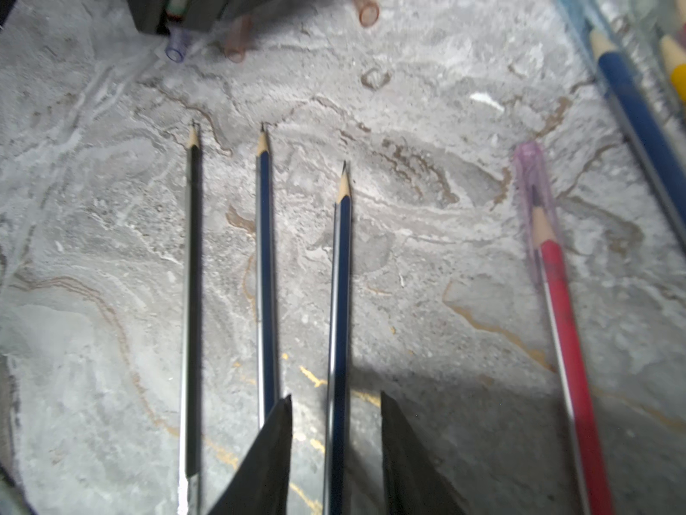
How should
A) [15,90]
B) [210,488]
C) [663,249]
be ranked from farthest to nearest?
[15,90] > [210,488] > [663,249]

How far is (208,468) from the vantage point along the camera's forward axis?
0.400ft

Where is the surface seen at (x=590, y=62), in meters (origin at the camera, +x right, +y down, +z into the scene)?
(0.091, -0.067, 0.107)

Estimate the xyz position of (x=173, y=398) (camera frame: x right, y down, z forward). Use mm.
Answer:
(-80, 61, 135)

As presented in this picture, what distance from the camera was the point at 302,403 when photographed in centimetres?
11.5

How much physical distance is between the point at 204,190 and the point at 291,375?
0.343ft

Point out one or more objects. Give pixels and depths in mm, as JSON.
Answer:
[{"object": "bare blue pencil", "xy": [340, 289], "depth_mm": 116}]

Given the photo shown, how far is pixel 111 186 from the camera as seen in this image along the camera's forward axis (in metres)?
0.185

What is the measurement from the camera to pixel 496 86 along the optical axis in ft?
0.382

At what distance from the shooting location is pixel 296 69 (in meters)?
0.154

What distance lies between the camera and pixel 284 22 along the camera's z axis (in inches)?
6.50

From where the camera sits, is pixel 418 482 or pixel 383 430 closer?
pixel 418 482

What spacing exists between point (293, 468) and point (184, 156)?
0.162 metres

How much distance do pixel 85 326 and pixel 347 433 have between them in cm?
16.3

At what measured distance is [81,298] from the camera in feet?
0.562

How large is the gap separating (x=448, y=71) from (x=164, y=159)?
0.538 ft

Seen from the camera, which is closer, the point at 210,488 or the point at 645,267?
the point at 645,267

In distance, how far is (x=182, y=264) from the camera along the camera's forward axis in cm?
15.1
